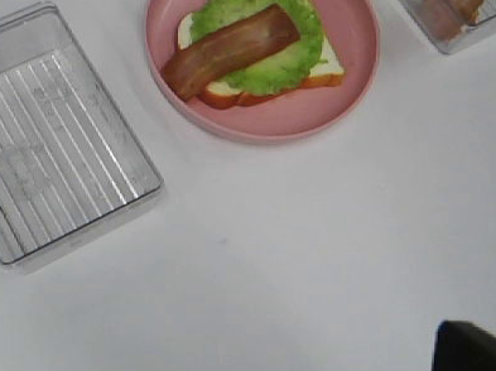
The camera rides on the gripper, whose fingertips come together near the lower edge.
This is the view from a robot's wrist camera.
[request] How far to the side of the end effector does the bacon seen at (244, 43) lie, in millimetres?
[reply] Right 41 millimetres.
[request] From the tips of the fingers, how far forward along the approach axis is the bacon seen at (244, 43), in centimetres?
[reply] 44.2 centimetres.
